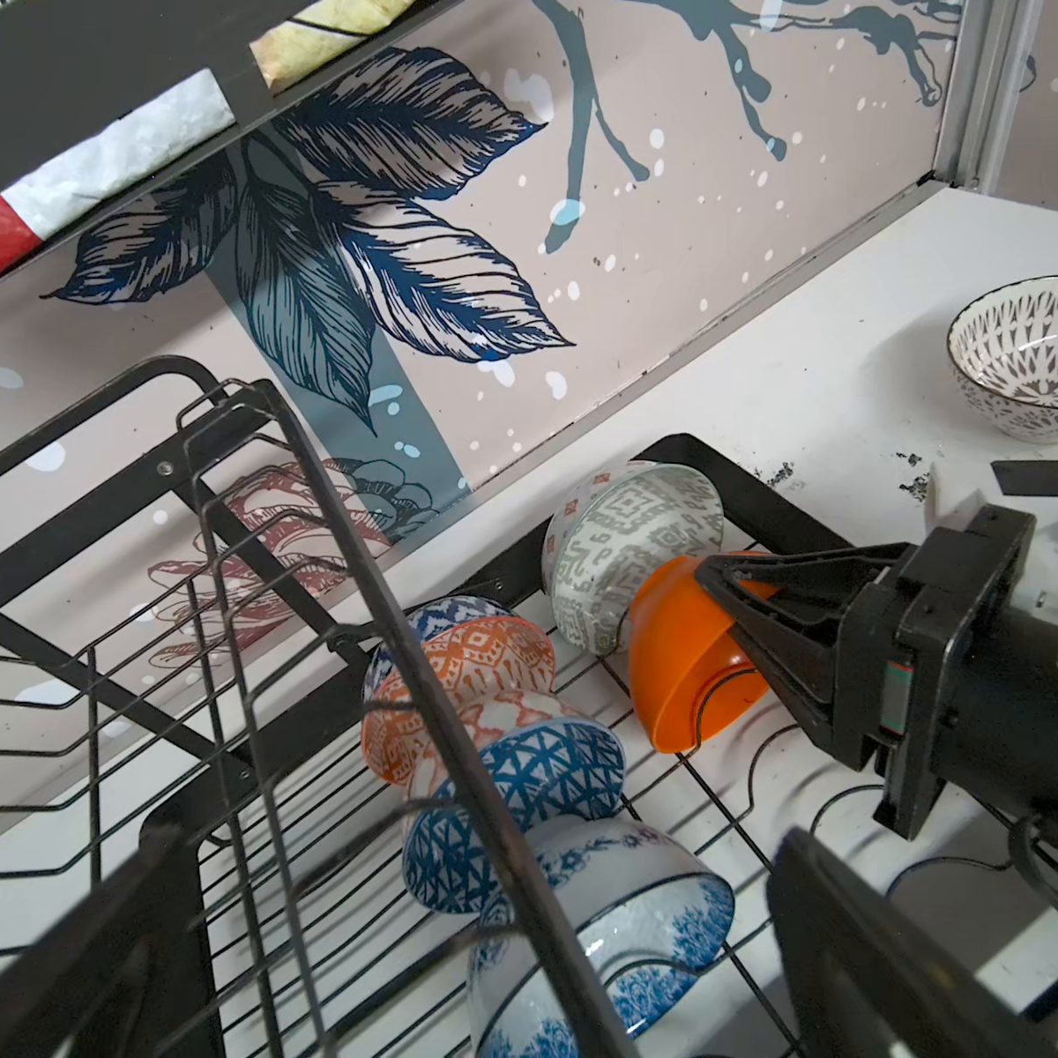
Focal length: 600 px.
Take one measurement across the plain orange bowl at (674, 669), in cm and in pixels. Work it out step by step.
True size ≈ 8.2 cm
Opposite edges: (644, 583), (718, 733)
Apparent size = √((718 - 644)² + (733 - 583)²) = 167 px
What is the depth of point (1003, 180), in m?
0.578
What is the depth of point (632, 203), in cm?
48.4
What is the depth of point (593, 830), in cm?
23.3
